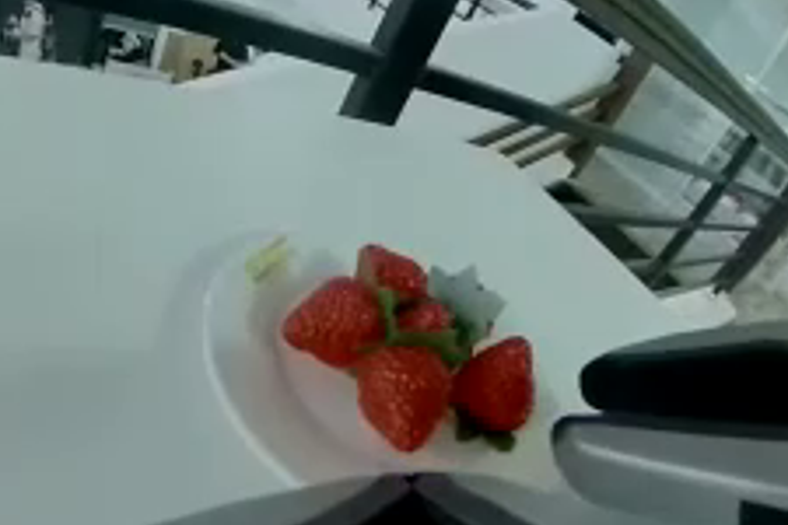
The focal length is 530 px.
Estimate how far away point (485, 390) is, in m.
0.19
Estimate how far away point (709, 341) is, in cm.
18.6
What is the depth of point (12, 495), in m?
0.11
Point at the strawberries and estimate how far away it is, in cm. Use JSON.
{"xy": [411, 355], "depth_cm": 18.0}
